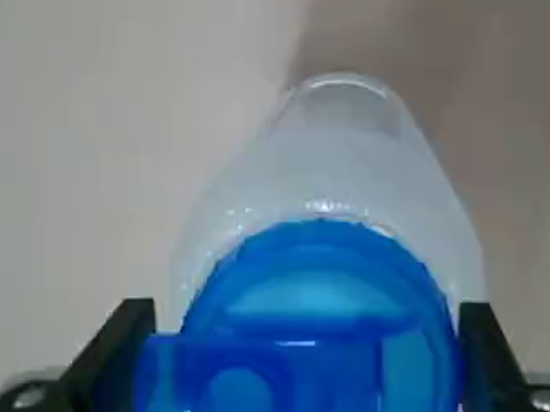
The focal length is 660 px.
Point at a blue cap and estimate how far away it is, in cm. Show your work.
Position in the image: (305, 379)
Edges: (138, 360), (458, 360)
Size in the image = 458 - 138 = 320 px
Physical size: about 6.5 cm
Distance = focal length * physical size / size in the image = 660 * 6.5 / 320 = 13.4 cm
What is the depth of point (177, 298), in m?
0.152
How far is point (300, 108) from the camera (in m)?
0.274
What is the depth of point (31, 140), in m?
0.376
